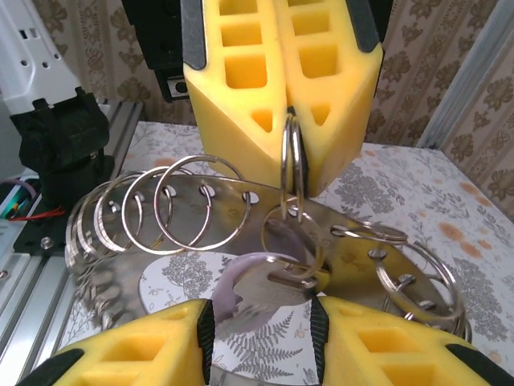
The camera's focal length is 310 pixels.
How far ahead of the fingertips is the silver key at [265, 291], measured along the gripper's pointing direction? Roughly 0.007m
